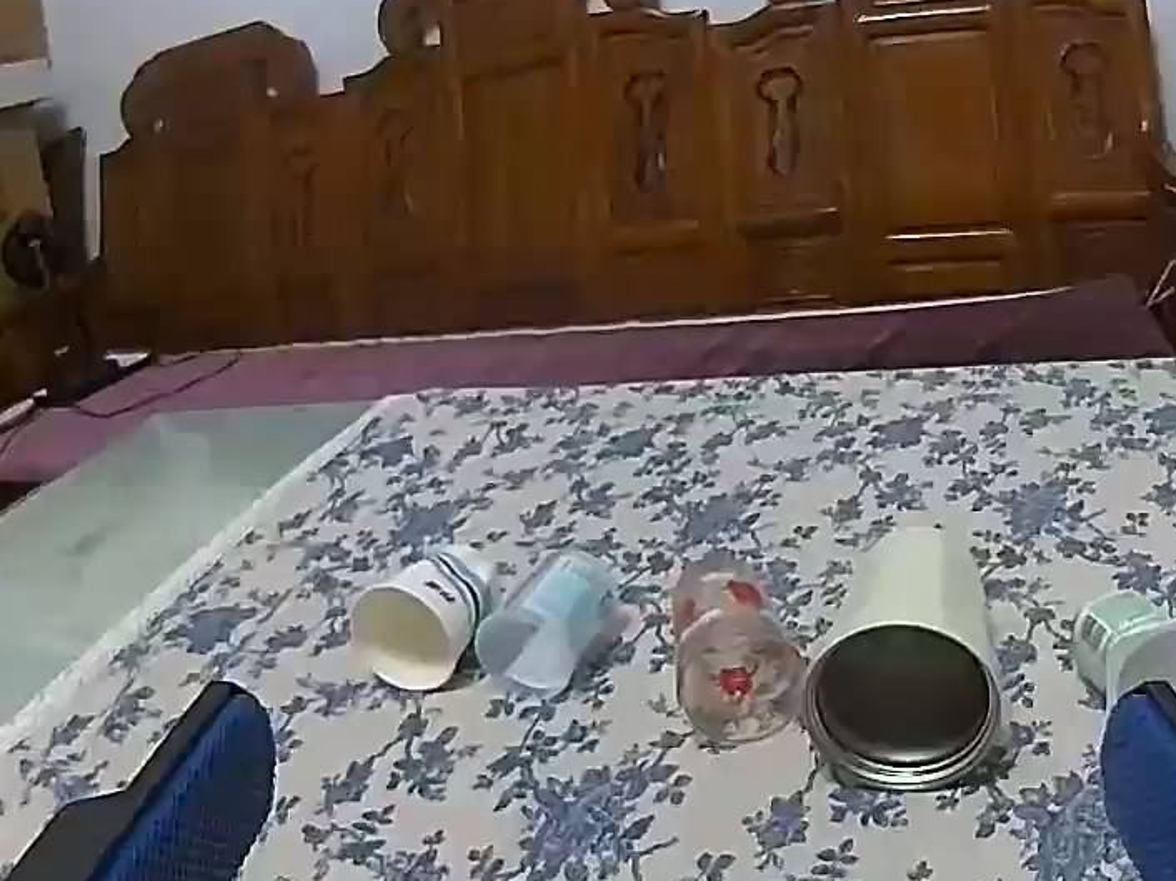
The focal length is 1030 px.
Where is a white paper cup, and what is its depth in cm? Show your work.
Location: (410, 628)
Endpoints: (370, 586), (470, 640)
Size in the image = √((470 − 370)² + (640 − 586)²) = 114 px
Real size ≈ 6.6 cm
Depth = focal length × real size ÷ size in the image = 1030 × 6.6 ÷ 114 = 59.6 cm
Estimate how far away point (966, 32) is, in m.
1.484
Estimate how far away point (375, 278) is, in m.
1.832
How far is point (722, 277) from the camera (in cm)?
164.6
